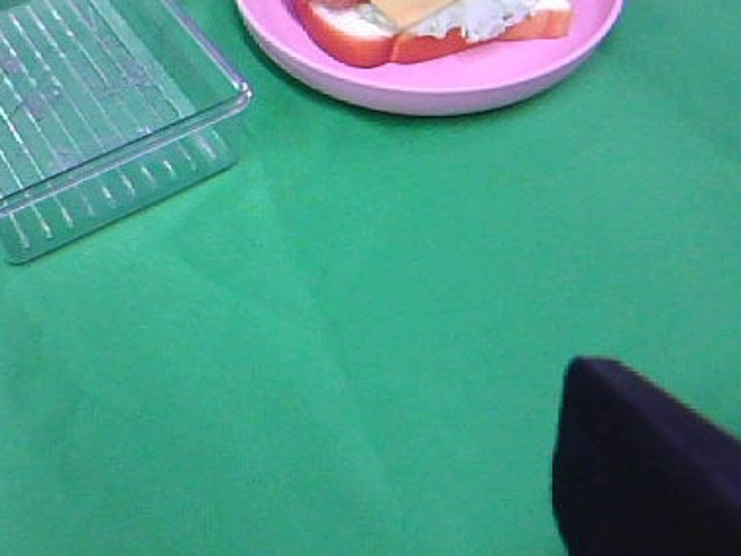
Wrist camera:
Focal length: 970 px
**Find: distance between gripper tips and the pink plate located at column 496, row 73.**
413 mm.

